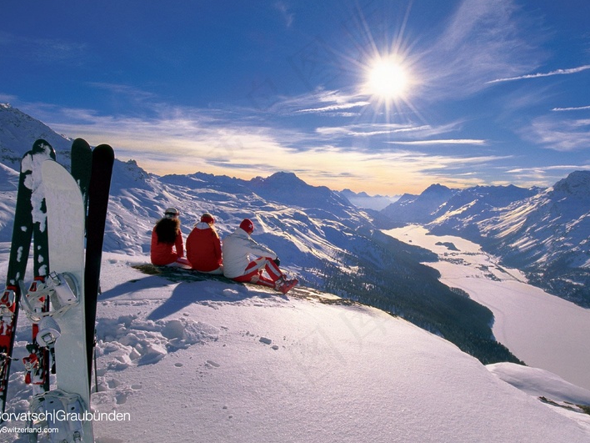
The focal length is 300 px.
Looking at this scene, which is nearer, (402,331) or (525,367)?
(402,331)

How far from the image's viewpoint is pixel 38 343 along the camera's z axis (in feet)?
8.55

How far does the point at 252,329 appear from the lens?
5.80m

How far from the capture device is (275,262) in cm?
1042

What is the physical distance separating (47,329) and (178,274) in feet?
22.6

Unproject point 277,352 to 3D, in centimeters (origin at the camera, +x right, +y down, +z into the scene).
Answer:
(-30, 217, 494)

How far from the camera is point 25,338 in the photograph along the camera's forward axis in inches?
173

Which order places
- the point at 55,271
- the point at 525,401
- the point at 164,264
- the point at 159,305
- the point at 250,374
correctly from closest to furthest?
the point at 55,271 < the point at 250,374 < the point at 525,401 < the point at 159,305 < the point at 164,264

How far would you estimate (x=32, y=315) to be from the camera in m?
2.52

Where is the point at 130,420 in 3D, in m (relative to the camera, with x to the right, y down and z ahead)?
(-1.67, 2.02, 3.00)

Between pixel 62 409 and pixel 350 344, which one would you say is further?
pixel 350 344

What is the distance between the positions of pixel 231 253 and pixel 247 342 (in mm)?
5161

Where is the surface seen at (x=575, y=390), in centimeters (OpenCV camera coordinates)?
(1502, 908, 1620)

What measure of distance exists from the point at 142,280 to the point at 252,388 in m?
5.68

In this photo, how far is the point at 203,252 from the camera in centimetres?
995

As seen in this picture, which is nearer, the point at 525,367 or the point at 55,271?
the point at 55,271

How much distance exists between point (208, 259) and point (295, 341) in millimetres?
5435

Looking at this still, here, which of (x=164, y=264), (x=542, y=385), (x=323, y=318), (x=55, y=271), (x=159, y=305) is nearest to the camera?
(x=55, y=271)

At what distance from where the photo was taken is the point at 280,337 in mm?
5661

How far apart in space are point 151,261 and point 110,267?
4.44 ft

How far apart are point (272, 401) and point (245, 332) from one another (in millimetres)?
2206

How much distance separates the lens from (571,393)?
1543 cm

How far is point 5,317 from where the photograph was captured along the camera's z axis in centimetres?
307
